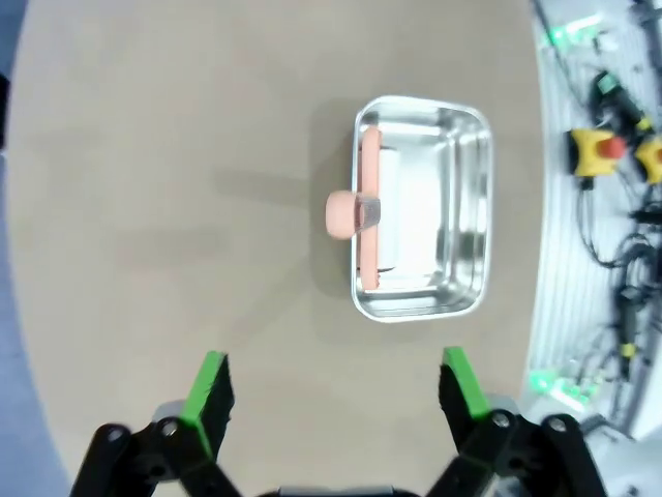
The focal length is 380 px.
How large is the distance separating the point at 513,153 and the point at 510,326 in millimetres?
201

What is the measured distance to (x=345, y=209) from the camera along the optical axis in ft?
0.627

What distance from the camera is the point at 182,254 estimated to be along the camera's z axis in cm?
33.2

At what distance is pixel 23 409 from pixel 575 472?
1749 mm

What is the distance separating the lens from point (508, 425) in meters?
0.096

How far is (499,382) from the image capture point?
1.375 ft

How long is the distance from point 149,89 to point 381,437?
1.462ft

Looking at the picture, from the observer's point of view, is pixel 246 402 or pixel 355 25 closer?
pixel 355 25

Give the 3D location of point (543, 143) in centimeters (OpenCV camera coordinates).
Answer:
(25.0, -12.9, 37.9)

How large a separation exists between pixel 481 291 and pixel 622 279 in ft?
1.837

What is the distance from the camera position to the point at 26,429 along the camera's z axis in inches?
42.33

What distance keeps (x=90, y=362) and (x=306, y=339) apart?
23.5 cm

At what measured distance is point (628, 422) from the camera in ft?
2.332

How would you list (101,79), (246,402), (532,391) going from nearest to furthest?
(101,79) < (246,402) < (532,391)

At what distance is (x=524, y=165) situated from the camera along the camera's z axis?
378mm

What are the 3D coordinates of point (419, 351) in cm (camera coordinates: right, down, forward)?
(9.6, 10.5, 39.0)

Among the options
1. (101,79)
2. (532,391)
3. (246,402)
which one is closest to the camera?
(101,79)

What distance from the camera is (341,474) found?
40.2 cm

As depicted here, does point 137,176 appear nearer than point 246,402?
Yes

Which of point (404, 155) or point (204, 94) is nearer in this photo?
point (204, 94)

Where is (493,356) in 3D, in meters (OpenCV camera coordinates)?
(0.196, 0.123, 0.411)

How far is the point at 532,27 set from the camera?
0.356 m

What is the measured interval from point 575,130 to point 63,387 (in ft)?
2.702
